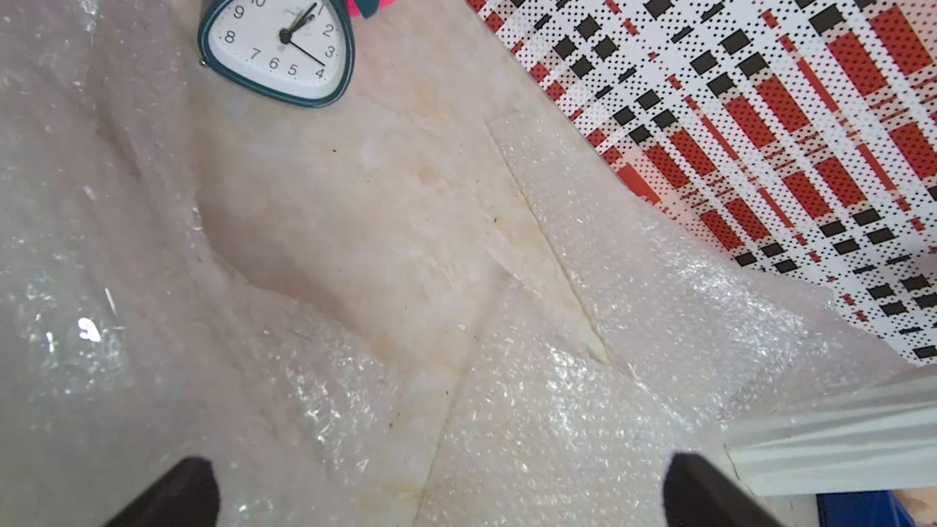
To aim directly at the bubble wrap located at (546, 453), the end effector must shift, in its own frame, down.
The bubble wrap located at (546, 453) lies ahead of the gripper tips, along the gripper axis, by 15.8 centimetres.
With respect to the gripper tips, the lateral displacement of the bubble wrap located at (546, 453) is 7.5 centimetres to the right.
